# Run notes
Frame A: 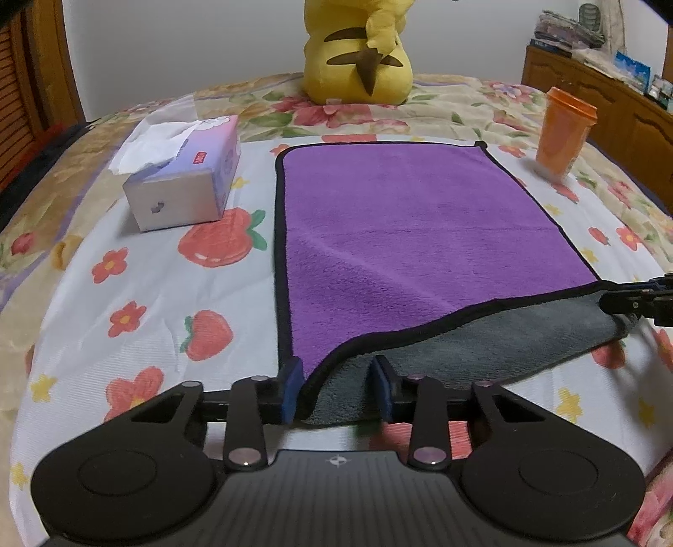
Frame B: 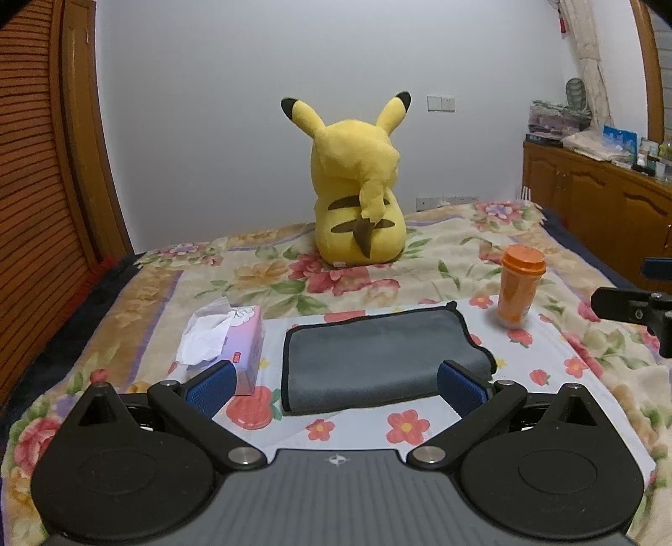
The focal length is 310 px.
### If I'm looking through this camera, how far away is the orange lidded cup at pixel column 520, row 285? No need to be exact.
Roughly 448 millimetres from the viewpoint.

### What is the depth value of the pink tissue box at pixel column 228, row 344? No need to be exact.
About 429 millimetres.

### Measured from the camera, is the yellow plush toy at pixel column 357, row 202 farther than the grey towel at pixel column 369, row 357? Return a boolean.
true

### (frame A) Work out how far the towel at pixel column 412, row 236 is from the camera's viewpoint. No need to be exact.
I'd say 252 millimetres.

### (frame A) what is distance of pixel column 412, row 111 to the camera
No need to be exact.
About 543 millimetres.

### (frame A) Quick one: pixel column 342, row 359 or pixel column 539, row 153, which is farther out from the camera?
The farther one is pixel column 539, row 153.

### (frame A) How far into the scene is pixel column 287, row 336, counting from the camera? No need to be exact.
The depth is 186 millimetres.

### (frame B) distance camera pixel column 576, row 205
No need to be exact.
1264 millimetres.

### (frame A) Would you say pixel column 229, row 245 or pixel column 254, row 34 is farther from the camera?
Pixel column 254, row 34 is farther.

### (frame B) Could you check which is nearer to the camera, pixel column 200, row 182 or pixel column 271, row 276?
Going with pixel column 271, row 276.

